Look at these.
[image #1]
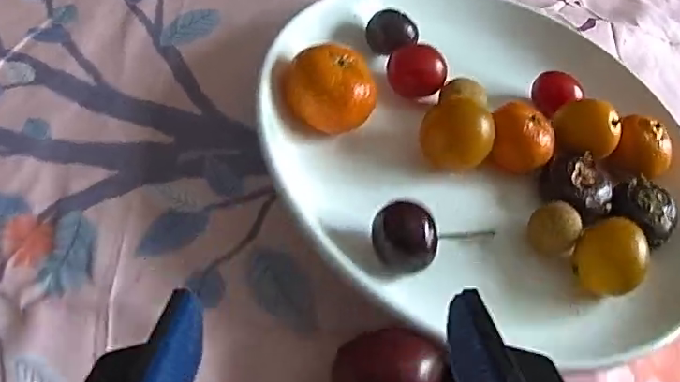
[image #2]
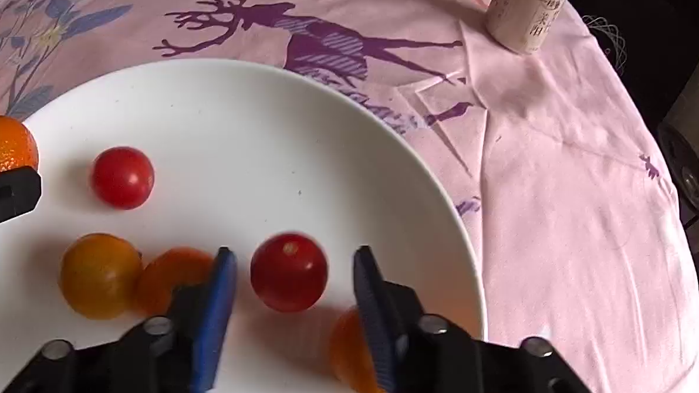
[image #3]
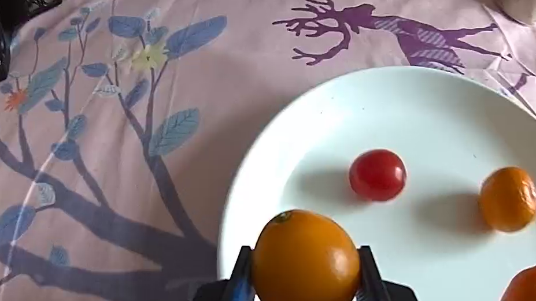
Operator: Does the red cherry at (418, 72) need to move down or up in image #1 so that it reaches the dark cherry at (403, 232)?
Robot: down
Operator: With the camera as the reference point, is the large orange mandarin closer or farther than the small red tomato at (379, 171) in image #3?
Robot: closer
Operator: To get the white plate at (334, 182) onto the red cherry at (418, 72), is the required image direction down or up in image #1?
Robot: up
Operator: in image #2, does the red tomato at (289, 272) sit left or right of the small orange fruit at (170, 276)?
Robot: right
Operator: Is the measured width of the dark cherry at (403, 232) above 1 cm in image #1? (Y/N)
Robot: Y
